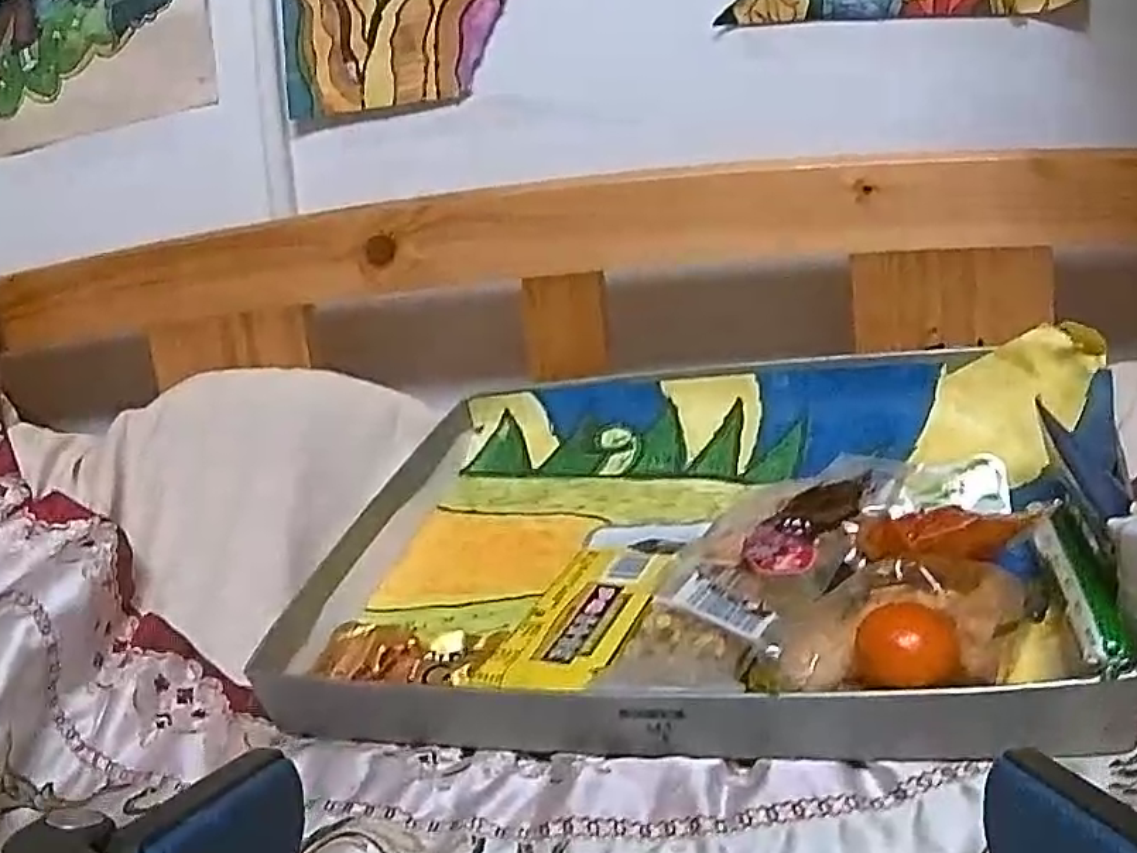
[request] Without touching the camera, which way should the orange fruit near (x=908, y=643) be moved sideways so that it's centred horizontally in the frame?
[reply] left
[request] Is the orange fruit near (x=908, y=643) thinner than 0.08 metres in width? (yes/no)
[reply] Yes
